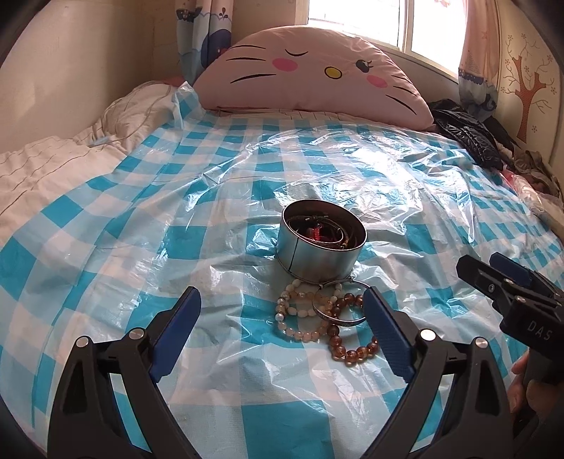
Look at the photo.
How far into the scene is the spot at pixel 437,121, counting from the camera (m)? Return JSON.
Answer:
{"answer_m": 0.757}
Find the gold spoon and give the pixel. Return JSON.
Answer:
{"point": null}
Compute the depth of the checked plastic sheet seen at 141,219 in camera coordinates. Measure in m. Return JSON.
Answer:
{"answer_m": 0.245}
